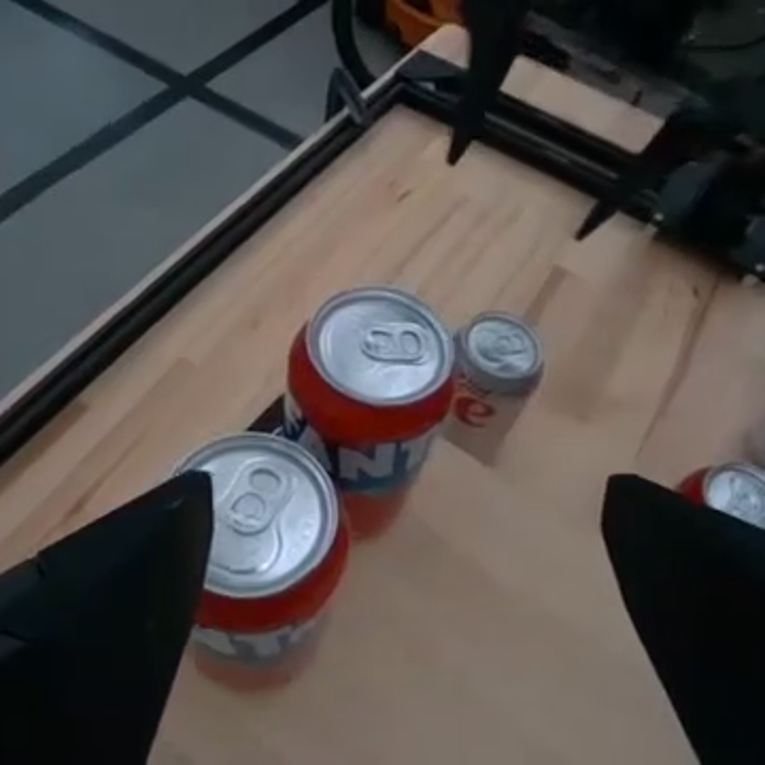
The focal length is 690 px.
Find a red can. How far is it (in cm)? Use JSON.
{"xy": [370, 362], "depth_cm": 24.6}
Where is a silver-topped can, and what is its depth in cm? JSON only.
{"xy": [279, 540], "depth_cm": 20.6}
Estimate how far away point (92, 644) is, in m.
0.067
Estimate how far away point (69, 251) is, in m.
1.649
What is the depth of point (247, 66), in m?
2.131
